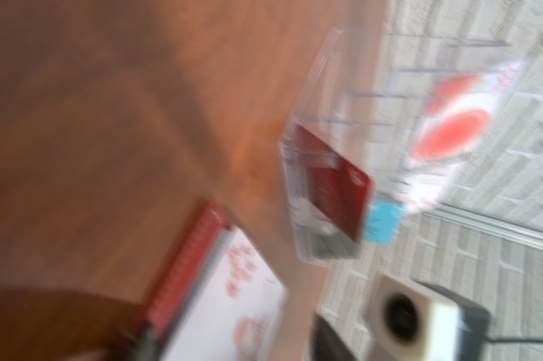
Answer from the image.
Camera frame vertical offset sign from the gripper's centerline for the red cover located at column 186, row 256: Up.
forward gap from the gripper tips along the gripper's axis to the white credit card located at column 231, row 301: 2.4 centimeters.
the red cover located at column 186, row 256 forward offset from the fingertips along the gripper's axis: 1.7 centimeters.
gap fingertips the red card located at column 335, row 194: 12.0 centimeters.
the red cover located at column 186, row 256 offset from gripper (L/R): Left: 1.6 centimeters.
